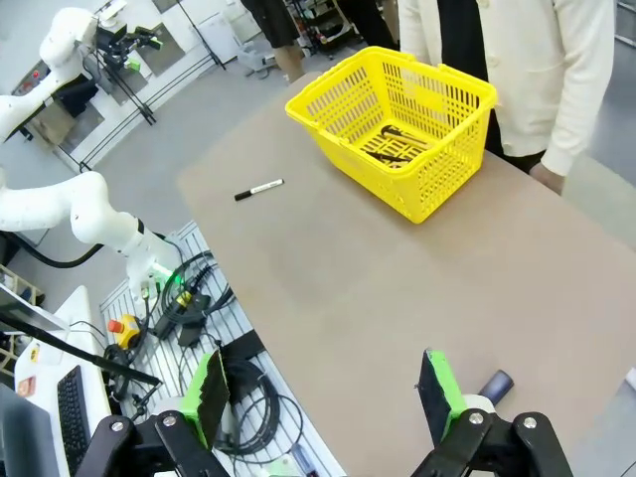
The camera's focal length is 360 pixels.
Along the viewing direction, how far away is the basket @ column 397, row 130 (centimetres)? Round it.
80
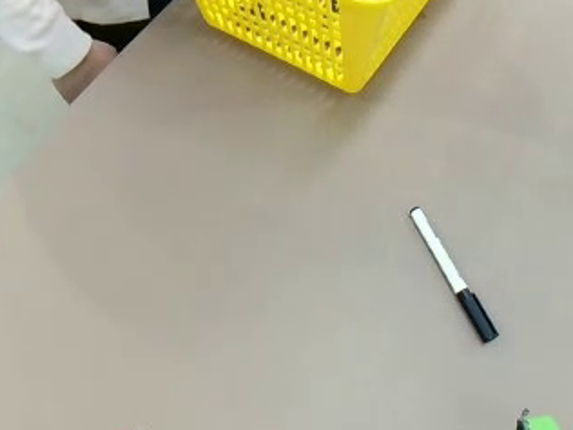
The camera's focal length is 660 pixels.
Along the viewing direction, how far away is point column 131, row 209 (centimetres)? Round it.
60
